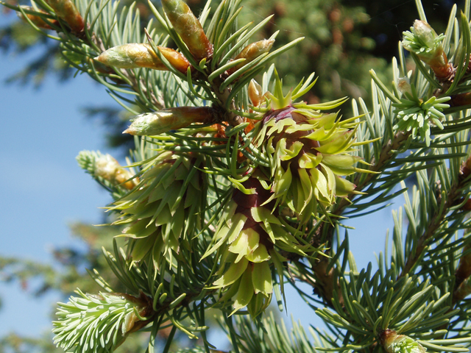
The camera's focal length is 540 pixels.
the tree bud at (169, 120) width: 0.5 cm
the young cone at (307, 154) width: 2.2 cm
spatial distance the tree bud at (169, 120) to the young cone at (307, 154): 3.5 cm
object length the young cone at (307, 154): 3.5 cm
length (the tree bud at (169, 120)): 2.3 cm
